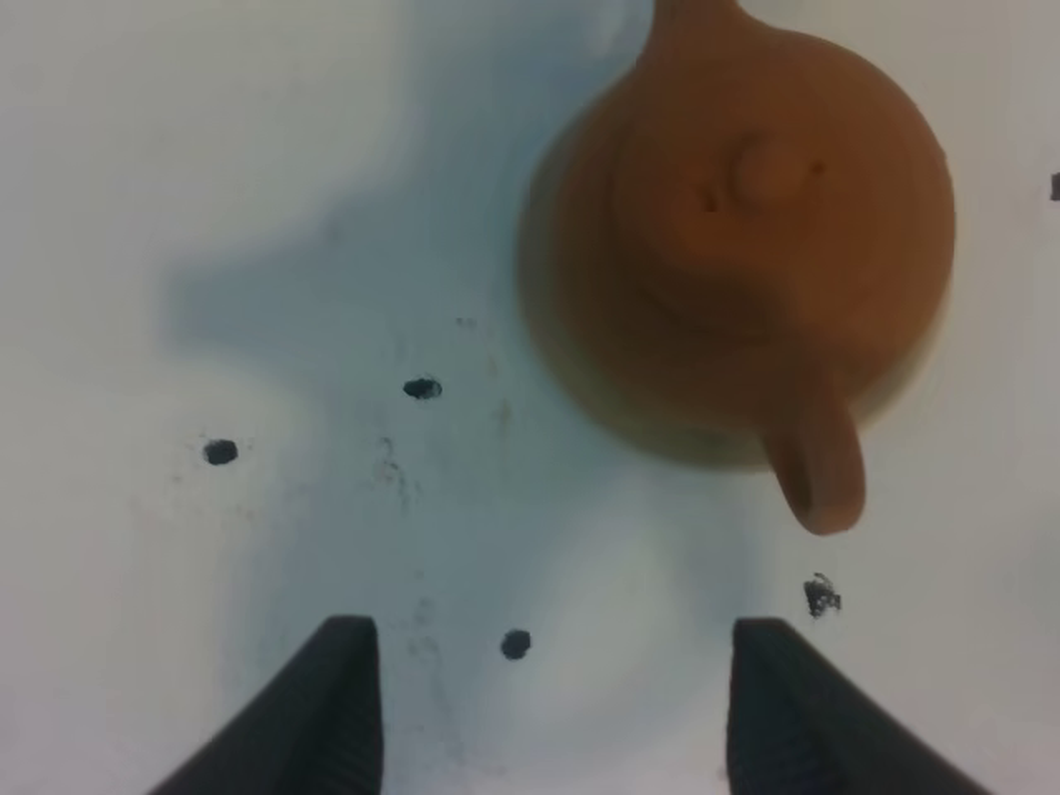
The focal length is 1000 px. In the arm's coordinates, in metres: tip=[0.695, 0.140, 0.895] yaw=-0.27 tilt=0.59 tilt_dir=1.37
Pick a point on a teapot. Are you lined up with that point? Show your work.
Teapot: pixel (747, 249)
Where the gripper would land: (576, 618)
Error right in the image ≈ 0.035 m
Error up in the image ≈ 0.072 m
Image right, in the arm's axes = (cos(yaw), sin(yaw)) = (cos(-0.27), sin(-0.27)) = (0.964, -0.267)
Image up, in the arm's axes = (-sin(yaw), cos(yaw)) = (0.267, 0.964)
Move = error right · image right + error up · image up = 0.035 · (0.964, -0.267) + 0.072 · (0.267, 0.964) = (0.053, 0.060) m
New position = tip + move = (0.695, 0.140) + (0.053, 0.060) = (0.748, 0.200) m
Length of the move = √(0.053² + 0.060²) = 0.080 m
Lined up (within 0.02 m)? 0.080 ≥ 0.02, so no
